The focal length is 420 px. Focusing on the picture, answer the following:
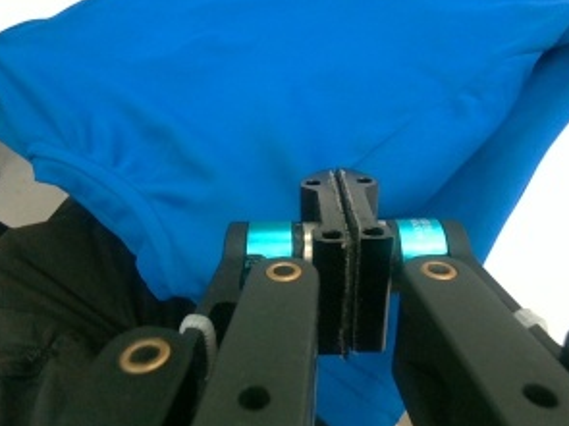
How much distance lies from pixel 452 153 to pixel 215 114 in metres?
0.12

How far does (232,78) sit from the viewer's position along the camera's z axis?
23.1 centimetres

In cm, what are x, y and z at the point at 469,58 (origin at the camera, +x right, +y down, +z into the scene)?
(9.4, -7.8, 20.9)

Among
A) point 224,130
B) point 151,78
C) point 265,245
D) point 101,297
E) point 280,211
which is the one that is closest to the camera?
point 265,245

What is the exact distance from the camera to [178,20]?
276 mm

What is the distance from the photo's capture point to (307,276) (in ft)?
0.23

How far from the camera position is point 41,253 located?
0.35 meters

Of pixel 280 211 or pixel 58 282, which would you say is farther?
pixel 58 282

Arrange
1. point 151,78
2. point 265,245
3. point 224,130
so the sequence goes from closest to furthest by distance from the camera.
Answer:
point 265,245, point 224,130, point 151,78

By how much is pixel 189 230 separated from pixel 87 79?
0.433 feet

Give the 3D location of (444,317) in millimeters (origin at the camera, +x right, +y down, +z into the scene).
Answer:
(24, 15, 61)

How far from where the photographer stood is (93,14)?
0.29m

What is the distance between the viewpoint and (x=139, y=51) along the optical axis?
260mm

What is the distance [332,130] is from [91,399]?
0.550 ft

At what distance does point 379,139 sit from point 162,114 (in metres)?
0.11

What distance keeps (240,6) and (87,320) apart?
0.26 meters

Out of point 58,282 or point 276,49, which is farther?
point 58,282

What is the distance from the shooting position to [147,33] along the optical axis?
0.27m

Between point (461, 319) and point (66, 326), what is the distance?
0.33 metres

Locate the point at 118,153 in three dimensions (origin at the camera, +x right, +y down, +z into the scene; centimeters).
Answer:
(-8.5, -3.1, 21.7)

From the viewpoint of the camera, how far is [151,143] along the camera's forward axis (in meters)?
0.21

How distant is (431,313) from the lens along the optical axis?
63mm

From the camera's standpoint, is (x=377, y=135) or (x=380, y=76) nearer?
(x=377, y=135)
